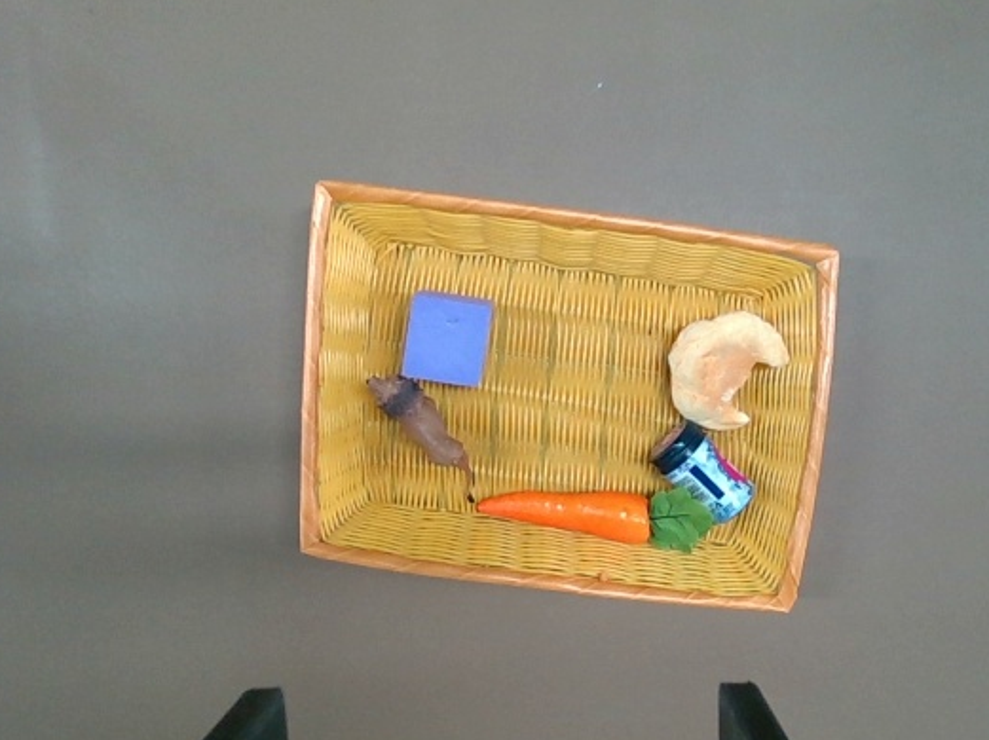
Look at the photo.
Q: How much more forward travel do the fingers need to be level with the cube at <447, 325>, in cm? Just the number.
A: 39
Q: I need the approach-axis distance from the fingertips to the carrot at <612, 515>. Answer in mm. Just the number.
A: 427
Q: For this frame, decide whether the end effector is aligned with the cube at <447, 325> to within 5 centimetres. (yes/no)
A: No.
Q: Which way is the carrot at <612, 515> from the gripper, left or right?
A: right
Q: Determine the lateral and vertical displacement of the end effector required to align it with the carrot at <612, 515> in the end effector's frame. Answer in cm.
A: 6 to the right; 6 down
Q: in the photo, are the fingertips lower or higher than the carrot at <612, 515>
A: Lower.
